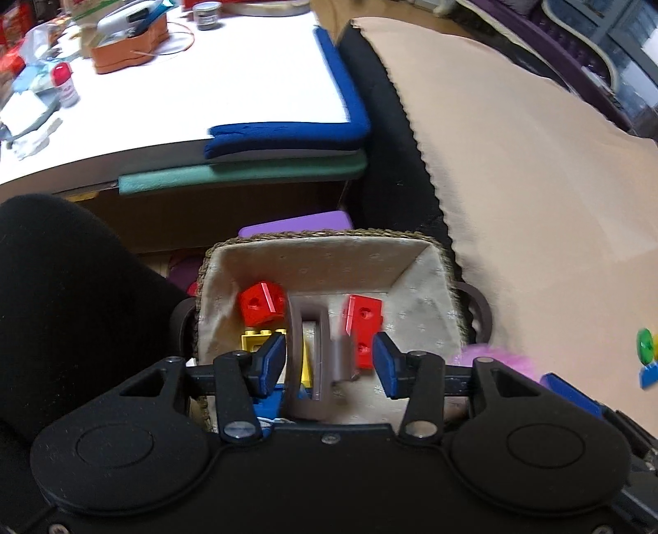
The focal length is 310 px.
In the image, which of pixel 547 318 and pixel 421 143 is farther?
pixel 421 143

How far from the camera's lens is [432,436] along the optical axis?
0.185ft

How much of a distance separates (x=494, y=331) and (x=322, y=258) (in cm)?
17.9

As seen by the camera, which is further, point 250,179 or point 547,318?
point 250,179

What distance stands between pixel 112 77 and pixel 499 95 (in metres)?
0.672

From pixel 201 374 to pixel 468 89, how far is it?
0.479 meters

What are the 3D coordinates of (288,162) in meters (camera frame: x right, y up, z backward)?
(-0.059, 0.145, -0.402)

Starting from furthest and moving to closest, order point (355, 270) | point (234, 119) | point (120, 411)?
1. point (234, 119)
2. point (355, 270)
3. point (120, 411)

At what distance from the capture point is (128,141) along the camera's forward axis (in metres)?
0.317

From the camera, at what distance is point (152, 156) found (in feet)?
1.099

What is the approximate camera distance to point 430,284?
300mm

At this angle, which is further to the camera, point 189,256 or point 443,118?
point 189,256

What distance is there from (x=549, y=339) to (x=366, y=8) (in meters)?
2.140

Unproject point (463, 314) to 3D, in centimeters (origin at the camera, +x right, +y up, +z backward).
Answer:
(12.6, -4.6, -27.4)

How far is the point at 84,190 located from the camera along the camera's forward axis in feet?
1.102

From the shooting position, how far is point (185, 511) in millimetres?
35

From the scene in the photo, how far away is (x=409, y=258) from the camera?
1.030 feet

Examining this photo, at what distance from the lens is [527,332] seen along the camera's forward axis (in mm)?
235

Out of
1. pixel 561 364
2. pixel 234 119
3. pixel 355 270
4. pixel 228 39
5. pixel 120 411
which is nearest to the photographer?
pixel 120 411

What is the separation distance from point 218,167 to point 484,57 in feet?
1.865

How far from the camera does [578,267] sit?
0.257 m

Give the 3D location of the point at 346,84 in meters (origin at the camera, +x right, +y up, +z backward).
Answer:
(0.023, 0.294, -0.430)

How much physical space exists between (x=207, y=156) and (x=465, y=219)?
315mm
